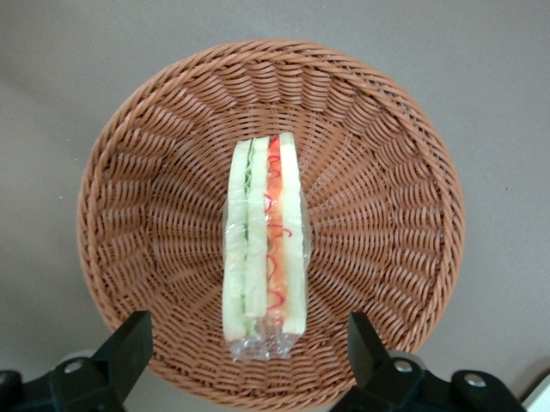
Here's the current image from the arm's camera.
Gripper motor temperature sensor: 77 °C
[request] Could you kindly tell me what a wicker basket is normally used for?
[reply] It is normally used for holding, storing or carrying things.
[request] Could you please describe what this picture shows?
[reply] A plastic-wrapped sandwich with white bread and green and red fillings lies in a round brown wicker basket, with two black gripper fingers visible at the bottom of the view.
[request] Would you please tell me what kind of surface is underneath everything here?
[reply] It is a plain, smooth grey surface.
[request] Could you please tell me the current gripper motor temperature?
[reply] It is 77 °C.
[request] I need the actual distance from the point at 253,165 to the basket at 391,215, not the on-screen one. Answer in cm.
[reply] 13.3
[request] Which one is closer up, the point at 253,165 or the sandwich at 264,236?
[reply] sandwich at 264,236
[request] How far does the point at 107,106 sit from the sandwich at 264,236? Answer in cm.
[reply] 19.0
